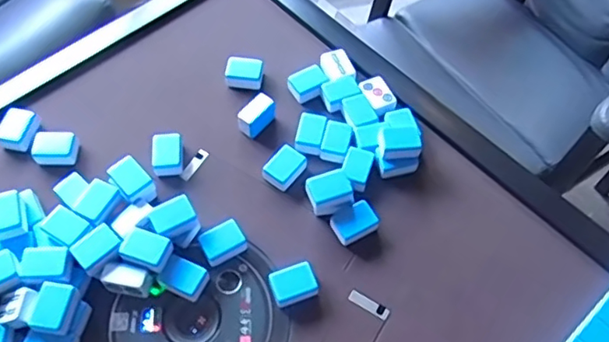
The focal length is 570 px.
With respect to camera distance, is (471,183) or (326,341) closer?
(326,341)

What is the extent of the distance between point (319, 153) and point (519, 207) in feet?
0.94

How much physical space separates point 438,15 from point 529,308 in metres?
0.88

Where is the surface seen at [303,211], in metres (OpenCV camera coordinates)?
(-0.002, 0.056, 0.786)

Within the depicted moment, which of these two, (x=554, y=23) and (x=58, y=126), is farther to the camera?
(x=554, y=23)

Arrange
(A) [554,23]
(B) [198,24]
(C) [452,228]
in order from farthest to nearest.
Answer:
(A) [554,23] → (B) [198,24] → (C) [452,228]

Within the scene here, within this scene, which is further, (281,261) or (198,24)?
(198,24)

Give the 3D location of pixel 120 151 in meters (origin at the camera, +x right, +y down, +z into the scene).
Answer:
(-0.270, -0.028, 0.838)

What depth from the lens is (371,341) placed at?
0.69 meters

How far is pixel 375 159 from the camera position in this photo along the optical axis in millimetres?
807

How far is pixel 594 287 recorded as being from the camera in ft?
2.42

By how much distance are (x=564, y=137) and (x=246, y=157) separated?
734mm

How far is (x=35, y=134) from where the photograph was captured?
2.733ft

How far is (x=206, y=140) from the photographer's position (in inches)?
33.41

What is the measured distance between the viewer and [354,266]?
74.4cm

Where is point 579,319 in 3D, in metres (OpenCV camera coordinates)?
(0.345, 0.187, 0.719)

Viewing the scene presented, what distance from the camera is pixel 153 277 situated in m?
0.70

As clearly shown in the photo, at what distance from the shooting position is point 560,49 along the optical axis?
1340 millimetres

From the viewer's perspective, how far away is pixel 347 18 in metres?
2.11

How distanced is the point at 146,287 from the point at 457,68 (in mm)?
923

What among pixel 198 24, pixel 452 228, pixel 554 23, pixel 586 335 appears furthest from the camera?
pixel 554 23

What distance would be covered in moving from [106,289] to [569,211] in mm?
621

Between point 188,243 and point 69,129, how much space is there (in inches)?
10.52
